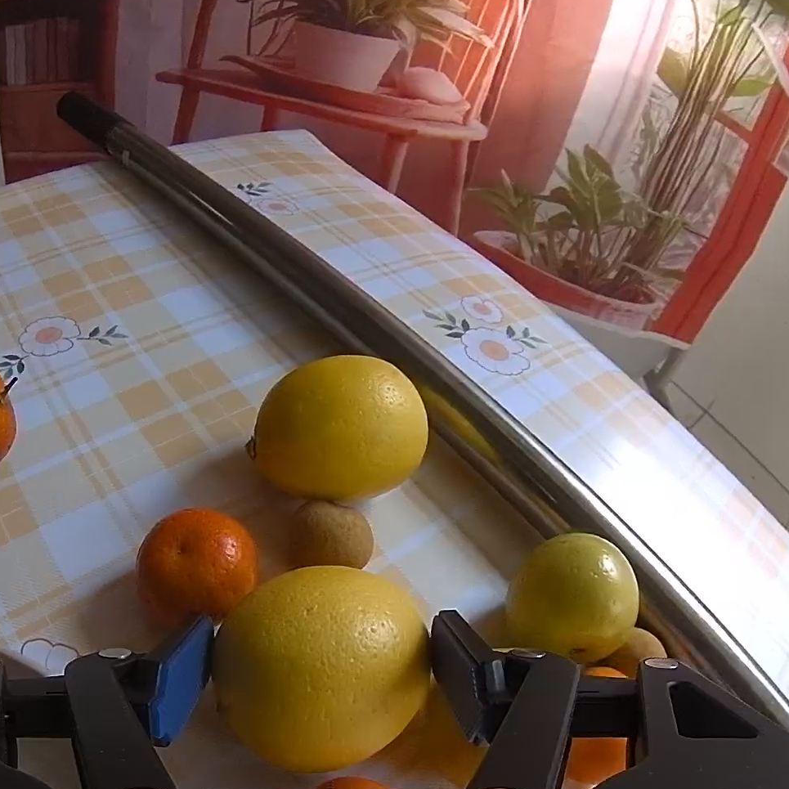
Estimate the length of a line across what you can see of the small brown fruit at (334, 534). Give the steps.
True size ≈ 2.8 cm
Edge pixels: (291, 534), (374, 535)
Apparent size = √((374 − 291)² + (535 − 534)²) = 83 px
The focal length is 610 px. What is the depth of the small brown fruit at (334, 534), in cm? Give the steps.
Depth = focal length × true size / apparent size = 610 × 2.8 / 83 = 20.6 cm
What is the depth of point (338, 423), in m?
0.203
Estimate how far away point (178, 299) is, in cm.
30.4
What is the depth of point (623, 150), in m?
0.711
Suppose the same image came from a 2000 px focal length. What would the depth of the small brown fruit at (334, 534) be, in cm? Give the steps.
Depth = focal length × true size / apparent size = 2000 × 2.8 / 83 = 67.5 cm
